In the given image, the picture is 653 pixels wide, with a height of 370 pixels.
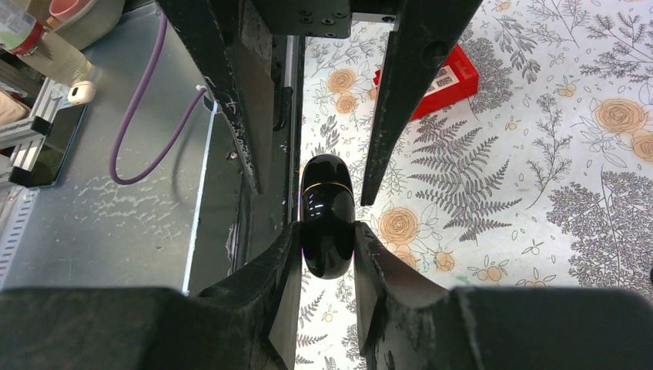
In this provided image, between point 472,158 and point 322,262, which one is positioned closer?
point 322,262

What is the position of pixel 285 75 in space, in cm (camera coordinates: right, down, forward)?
(-6.4, -16.4, 48.1)

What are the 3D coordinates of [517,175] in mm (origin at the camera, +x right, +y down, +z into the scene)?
(186, -13, 328)

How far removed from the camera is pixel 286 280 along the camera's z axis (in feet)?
0.297

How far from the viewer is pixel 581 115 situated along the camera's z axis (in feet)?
1.084

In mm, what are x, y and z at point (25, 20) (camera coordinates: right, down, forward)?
(-504, -279, 549)

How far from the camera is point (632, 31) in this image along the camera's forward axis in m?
0.347

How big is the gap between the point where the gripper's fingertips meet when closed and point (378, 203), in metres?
0.220

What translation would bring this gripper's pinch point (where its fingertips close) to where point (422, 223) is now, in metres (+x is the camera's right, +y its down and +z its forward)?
(0.095, 0.017, 0.190)

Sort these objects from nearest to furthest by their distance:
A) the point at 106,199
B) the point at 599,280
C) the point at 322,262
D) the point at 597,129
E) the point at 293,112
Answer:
the point at 322,262
the point at 599,280
the point at 597,129
the point at 293,112
the point at 106,199

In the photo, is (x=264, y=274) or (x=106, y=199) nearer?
(x=264, y=274)

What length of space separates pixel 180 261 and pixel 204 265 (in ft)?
0.124

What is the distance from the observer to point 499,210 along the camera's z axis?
1.051 feet

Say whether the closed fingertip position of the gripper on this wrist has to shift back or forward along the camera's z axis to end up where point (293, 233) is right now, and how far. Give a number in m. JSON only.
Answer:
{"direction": "back", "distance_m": 0.023}

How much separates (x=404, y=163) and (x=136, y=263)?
363mm

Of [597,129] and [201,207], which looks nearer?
[597,129]

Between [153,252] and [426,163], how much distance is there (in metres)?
0.359

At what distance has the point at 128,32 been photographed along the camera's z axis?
0.676 meters

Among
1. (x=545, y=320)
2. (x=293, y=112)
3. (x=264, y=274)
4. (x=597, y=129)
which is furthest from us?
(x=293, y=112)

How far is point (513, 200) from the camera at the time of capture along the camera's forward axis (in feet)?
1.049

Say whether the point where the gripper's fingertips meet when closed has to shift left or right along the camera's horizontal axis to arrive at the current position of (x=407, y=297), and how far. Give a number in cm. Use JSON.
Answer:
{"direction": "right", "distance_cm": 1.7}

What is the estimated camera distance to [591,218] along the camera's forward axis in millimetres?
293

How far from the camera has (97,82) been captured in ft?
2.099

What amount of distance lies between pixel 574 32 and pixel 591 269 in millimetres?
263

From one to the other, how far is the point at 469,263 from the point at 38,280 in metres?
0.583

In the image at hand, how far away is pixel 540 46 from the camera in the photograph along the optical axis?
37.4 cm

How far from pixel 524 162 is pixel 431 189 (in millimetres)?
93
